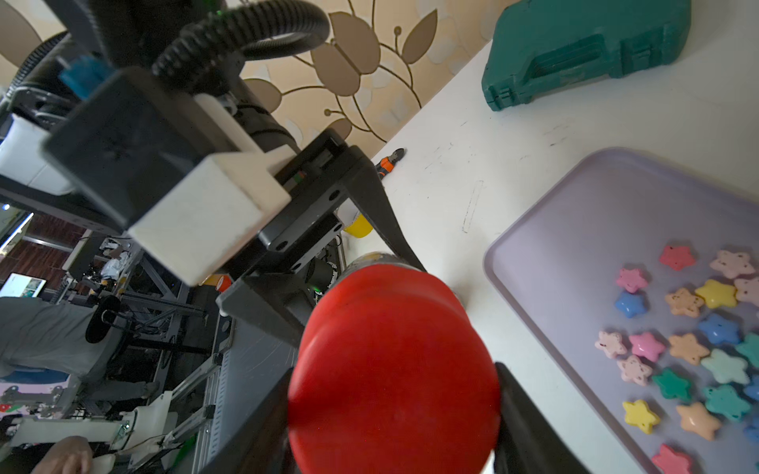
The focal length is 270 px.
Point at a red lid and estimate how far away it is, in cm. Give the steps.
Pixel: (393, 394)
Edge pixels: (295, 369), (494, 369)
Apparent size = 494 - 295 = 199 px
Physical size ≈ 5.8 cm
Distance from the camera = focal length · physical size / apparent size = 270 · 5.8 / 199 = 7.9 cm
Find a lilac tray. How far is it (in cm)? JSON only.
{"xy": [625, 206], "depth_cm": 29.4}
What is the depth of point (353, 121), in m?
0.691
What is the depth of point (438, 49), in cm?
62.7
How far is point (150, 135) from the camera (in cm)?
6.5
